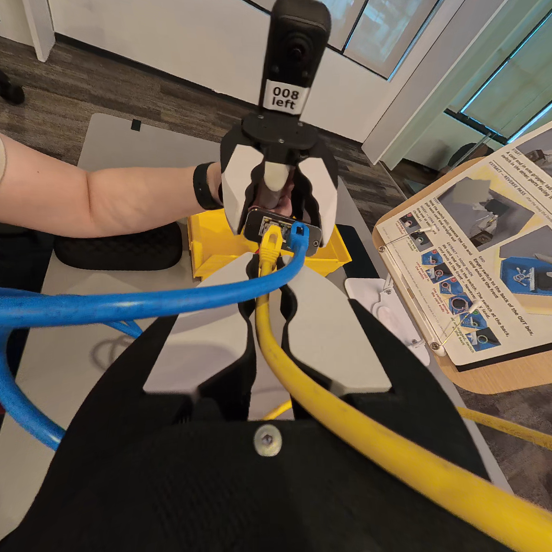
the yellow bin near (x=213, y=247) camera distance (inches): 19.4
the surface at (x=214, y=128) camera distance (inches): 83.8
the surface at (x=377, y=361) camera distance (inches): 2.8
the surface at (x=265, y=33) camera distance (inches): 85.3
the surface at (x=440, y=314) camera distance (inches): 15.9
